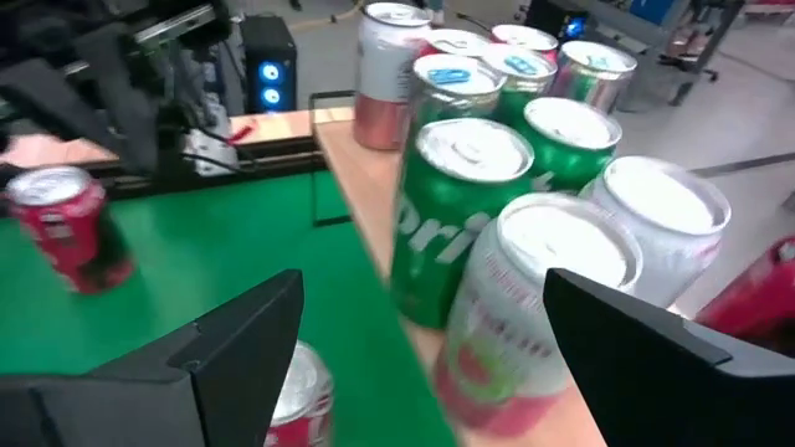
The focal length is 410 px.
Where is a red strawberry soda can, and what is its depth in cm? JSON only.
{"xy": [749, 312], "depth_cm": 19.6}
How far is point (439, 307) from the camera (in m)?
0.238
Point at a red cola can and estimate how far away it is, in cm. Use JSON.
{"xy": [59, 203], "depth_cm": 33.6}
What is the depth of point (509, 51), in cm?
27.3
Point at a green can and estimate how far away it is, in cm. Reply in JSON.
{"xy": [467, 163], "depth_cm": 18.5}
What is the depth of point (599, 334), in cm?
8.4
